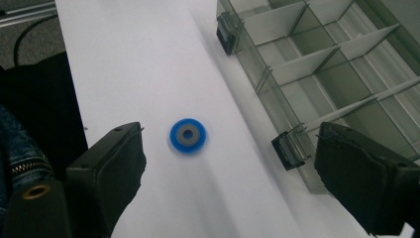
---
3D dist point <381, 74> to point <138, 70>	234 millimetres.
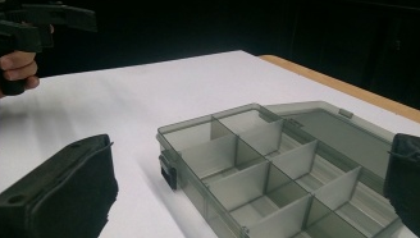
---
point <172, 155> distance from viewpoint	252 millimetres.
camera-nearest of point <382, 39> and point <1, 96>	Point <1, 96>.
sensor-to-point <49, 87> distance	469 millimetres.
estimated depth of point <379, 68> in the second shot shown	1335 millimetres.
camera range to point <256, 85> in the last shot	502 millimetres.
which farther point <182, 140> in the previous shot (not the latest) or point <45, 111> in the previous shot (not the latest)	Point <45, 111> in the previous shot (not the latest).
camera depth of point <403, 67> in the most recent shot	1404 millimetres.
